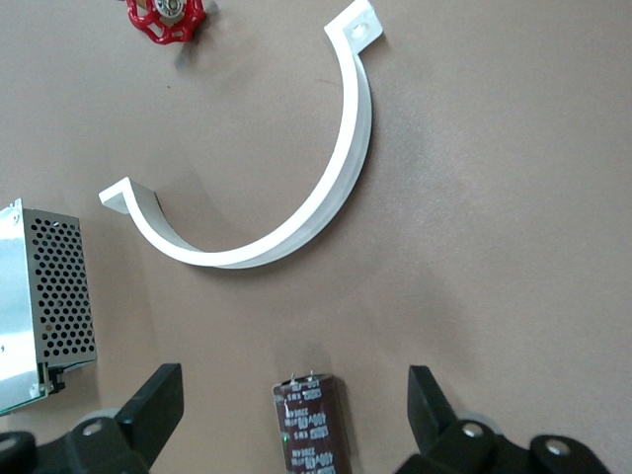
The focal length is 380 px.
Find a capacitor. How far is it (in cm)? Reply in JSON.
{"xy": [314, 443], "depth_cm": 16.4}
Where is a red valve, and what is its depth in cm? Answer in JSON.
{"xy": [170, 20], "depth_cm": 24.5}
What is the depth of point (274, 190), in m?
0.223
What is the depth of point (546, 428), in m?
0.157
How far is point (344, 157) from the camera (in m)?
0.183
